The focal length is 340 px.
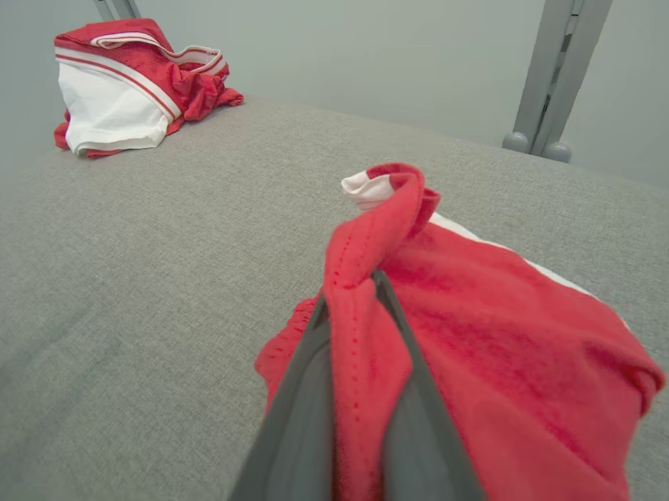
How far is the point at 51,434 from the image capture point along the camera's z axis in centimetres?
19.2

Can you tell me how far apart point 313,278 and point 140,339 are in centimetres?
11.6

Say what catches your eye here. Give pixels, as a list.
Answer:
- pinched cloth [491, 328]

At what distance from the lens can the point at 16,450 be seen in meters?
0.191

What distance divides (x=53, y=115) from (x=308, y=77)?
24.69 inches

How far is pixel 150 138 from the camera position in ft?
1.269

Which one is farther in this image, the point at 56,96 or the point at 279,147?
the point at 56,96

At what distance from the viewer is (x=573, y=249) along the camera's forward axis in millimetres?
225

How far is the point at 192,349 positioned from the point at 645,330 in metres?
0.260

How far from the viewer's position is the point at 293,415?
0.061 metres

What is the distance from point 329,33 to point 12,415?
0.704m

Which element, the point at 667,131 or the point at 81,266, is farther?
the point at 667,131

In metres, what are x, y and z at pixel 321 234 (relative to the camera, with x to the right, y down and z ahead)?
(-0.010, -0.012, 0.258)

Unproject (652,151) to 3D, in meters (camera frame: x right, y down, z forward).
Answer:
(0.472, -0.148, 0.479)

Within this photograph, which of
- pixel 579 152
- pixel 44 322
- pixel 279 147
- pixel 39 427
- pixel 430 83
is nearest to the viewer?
pixel 39 427

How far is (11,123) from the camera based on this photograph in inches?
29.70

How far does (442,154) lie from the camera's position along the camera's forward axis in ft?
1.075

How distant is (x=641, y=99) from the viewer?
1.469 ft
